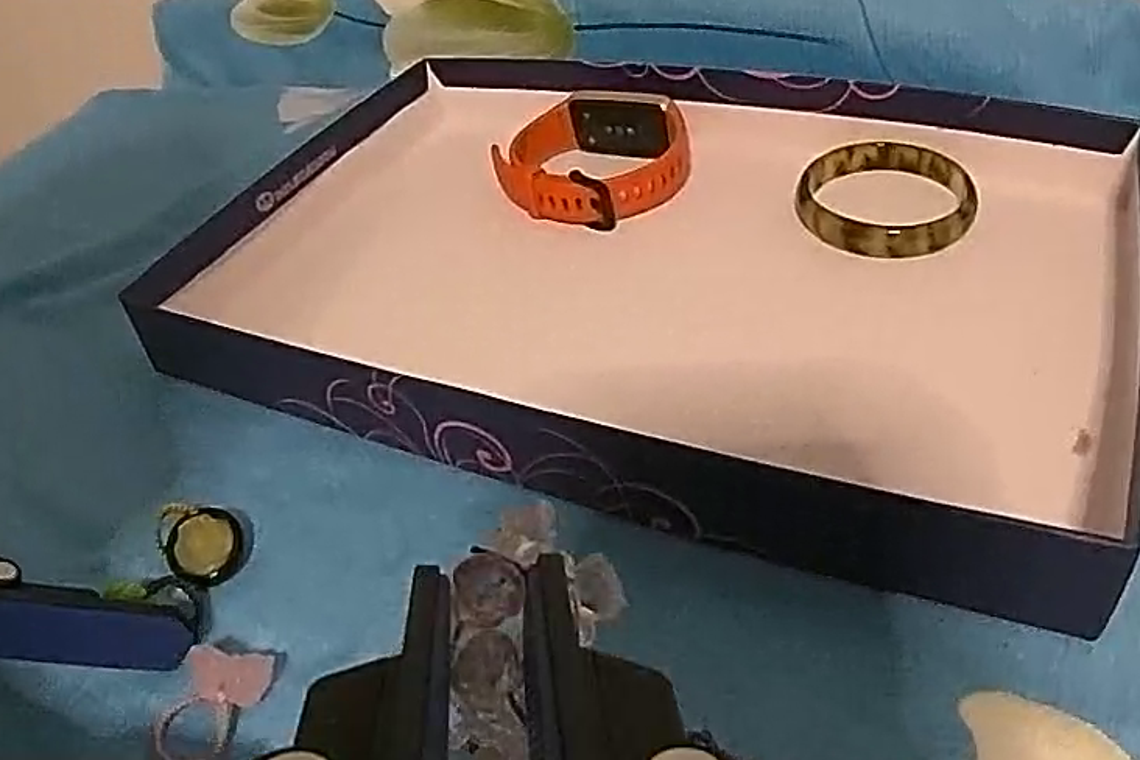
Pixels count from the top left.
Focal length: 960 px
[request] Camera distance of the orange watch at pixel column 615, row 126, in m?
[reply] 0.351 m
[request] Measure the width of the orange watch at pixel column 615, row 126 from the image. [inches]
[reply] 2.7 in
